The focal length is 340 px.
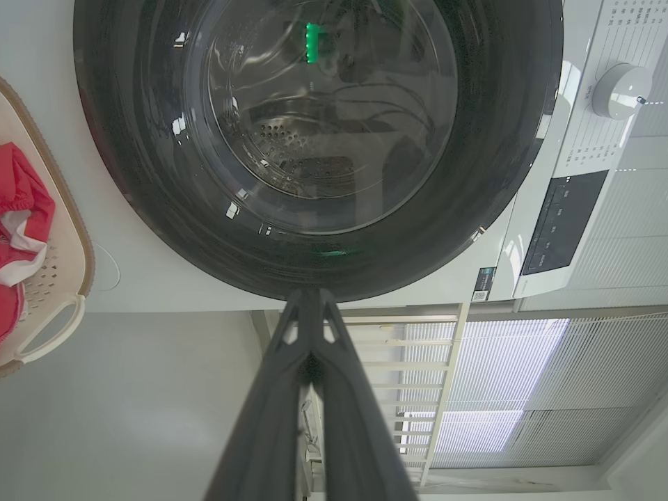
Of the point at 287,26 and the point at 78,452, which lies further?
the point at 78,452

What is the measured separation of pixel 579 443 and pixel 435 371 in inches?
48.53

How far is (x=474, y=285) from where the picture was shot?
20.57 inches

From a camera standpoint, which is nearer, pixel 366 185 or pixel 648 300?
pixel 366 185

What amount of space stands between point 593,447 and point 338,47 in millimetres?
2837

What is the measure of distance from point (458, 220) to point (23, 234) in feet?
1.49

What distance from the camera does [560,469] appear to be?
224.3cm

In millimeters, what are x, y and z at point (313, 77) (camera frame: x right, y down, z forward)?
(-23, -194, 377)

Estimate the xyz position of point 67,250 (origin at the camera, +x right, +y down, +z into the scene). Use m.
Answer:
(-0.305, 0.000, 0.365)

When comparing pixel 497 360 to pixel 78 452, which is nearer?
pixel 78 452

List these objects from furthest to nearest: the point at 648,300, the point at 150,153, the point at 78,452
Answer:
the point at 648,300 > the point at 78,452 > the point at 150,153

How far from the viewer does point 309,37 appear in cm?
35.4

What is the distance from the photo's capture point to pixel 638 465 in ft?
6.57

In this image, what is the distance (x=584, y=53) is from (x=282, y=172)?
0.34 metres

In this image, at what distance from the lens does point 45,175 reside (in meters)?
0.33

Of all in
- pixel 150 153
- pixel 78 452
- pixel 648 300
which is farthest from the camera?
pixel 648 300

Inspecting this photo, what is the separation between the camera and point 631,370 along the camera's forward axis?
1.85 meters

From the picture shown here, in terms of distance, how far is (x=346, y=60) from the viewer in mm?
368

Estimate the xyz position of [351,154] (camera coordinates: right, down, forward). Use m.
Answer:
(0.022, -0.117, 0.421)

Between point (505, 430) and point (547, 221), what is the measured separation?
85.44 inches

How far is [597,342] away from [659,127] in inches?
42.06

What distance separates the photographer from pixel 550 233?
0.47 m

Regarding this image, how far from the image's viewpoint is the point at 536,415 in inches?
81.29
